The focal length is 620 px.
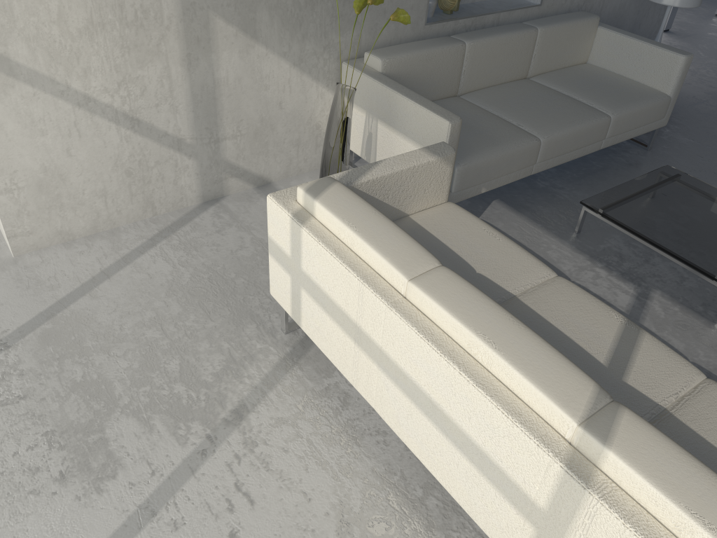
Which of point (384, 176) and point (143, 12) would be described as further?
point (143, 12)

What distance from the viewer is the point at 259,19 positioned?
274 centimetres

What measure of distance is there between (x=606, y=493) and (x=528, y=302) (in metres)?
0.86

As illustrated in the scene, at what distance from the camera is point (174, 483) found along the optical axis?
186 centimetres

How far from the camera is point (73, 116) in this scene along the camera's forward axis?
98.1 inches

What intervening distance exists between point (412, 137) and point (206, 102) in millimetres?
944

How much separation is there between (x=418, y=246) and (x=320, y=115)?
1674 millimetres

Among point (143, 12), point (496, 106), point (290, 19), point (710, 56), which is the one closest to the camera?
point (143, 12)

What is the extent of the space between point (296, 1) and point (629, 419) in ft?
7.52

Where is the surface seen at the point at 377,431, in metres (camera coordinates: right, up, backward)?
(0.06, -0.54, -2.06)

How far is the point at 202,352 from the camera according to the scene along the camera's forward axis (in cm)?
229

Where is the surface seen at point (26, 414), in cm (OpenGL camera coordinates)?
(-108, -47, -202)

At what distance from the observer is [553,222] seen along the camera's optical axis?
3.13 metres

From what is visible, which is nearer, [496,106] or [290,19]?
[290,19]

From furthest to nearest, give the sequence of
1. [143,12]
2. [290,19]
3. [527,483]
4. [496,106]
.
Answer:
1. [496,106]
2. [290,19]
3. [143,12]
4. [527,483]

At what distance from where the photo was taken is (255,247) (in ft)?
9.23

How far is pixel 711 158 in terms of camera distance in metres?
3.81

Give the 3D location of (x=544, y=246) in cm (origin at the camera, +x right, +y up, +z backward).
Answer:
(88, 10, -295)

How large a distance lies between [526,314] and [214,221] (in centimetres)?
161

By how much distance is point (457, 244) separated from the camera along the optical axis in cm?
226

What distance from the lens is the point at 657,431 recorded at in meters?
1.30

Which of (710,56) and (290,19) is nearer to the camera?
(290,19)

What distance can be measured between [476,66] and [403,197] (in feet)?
4.57
